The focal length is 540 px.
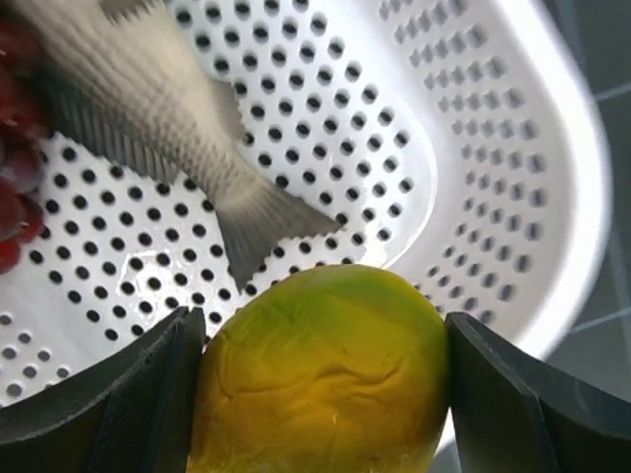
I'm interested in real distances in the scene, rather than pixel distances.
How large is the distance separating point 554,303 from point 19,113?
7.60 inches

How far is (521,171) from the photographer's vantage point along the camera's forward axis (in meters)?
0.171

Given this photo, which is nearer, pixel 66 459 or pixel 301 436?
pixel 66 459

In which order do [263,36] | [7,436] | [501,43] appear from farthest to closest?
[263,36] → [501,43] → [7,436]

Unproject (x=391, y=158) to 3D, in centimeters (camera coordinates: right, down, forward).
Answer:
(3.4, -3.4, 24.0)

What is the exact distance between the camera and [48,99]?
0.706 ft

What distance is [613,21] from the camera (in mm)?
236

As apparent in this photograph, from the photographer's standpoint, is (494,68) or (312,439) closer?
(312,439)

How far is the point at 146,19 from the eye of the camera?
199mm

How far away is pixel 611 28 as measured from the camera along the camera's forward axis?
23.7 centimetres

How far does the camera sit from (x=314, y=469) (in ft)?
0.358

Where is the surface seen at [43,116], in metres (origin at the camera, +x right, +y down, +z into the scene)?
(-0.104, -0.046, 0.211)

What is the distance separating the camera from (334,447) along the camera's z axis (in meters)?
0.110

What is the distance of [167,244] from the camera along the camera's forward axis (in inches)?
9.57

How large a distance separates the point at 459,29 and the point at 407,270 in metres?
0.110

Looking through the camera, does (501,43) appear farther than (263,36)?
No

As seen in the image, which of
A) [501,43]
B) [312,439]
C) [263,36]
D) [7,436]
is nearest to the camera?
[7,436]

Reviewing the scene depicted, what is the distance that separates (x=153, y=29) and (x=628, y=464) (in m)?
0.200

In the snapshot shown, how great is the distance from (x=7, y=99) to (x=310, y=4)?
11.8cm

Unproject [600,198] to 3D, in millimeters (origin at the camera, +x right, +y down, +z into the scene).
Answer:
(89, -12, 164)

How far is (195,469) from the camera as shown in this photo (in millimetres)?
117

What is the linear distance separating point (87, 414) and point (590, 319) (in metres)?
0.256

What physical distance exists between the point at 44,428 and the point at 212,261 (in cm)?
17.7
